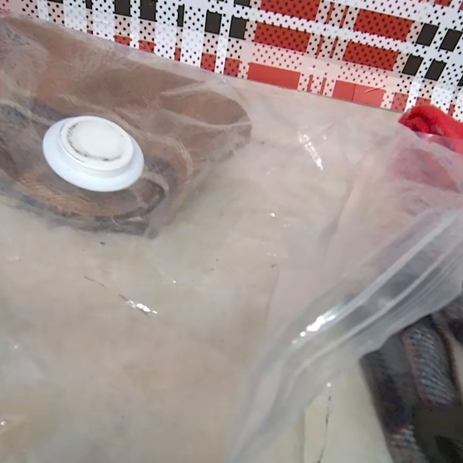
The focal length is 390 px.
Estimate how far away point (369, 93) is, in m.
0.521
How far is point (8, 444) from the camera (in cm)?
15.8
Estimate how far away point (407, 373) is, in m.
0.192
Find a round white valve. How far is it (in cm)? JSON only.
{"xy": [92, 152], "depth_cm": 24.2}
